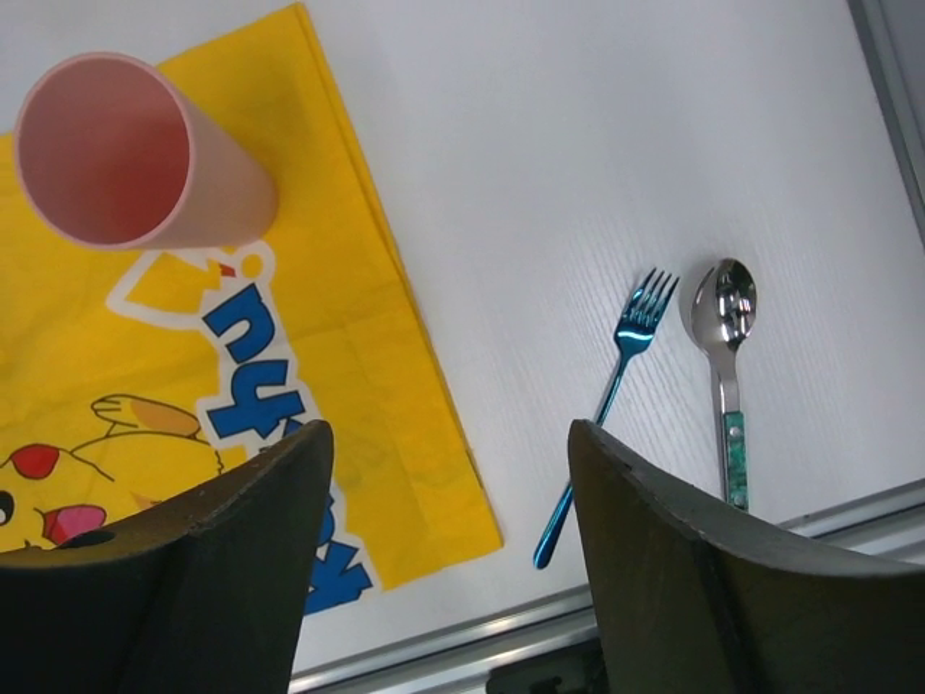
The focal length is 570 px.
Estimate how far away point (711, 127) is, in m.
0.35
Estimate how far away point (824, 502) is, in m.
0.37
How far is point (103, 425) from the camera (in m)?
0.40
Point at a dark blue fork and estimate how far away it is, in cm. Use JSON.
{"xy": [643, 311], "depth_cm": 36.6}
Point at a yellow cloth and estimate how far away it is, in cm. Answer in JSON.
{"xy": [113, 369], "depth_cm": 39.4}
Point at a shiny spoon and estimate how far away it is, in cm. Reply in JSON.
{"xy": [724, 310], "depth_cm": 34.1}
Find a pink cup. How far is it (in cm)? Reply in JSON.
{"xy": [123, 165], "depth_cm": 31.1}
